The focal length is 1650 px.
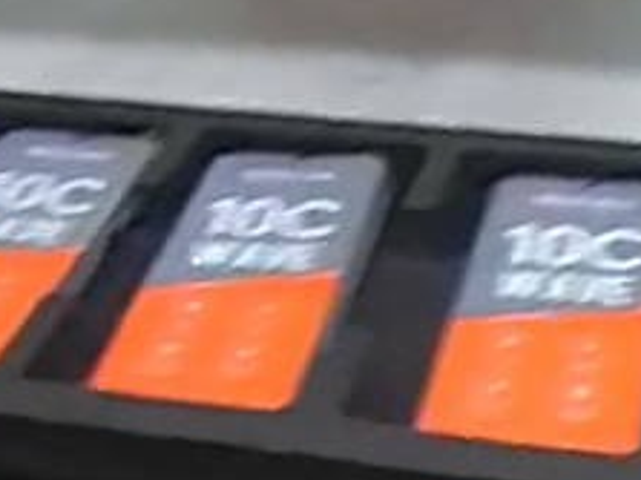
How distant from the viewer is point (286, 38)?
2.839 ft

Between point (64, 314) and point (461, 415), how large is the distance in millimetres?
152

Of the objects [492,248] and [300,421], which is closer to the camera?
[300,421]

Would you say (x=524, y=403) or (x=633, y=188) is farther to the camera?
(x=633, y=188)

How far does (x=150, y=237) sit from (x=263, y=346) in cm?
9.1

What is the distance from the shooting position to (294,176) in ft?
2.259

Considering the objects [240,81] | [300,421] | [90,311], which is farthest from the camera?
[240,81]

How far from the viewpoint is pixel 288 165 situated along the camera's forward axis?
0.697 metres

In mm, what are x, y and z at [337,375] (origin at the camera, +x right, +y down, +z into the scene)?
(6, 46, 565)

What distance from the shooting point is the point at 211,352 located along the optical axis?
1.939 feet

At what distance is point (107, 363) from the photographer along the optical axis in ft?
1.912

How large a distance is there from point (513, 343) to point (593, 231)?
0.252 feet

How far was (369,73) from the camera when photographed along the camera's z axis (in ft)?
2.701

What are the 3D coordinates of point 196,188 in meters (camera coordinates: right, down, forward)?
(-0.050, -0.021, 0.681)

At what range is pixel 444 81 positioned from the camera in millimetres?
806

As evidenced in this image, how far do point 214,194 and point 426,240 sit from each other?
94 millimetres

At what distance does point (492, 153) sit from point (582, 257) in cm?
8.3

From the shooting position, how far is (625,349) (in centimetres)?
56.7

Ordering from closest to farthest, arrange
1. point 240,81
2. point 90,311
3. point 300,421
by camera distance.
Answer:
1. point 300,421
2. point 90,311
3. point 240,81

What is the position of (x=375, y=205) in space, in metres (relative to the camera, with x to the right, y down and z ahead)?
(0.022, -0.014, 0.665)

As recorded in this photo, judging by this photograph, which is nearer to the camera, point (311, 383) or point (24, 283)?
point (311, 383)

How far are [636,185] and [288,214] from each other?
140mm

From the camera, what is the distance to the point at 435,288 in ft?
2.044
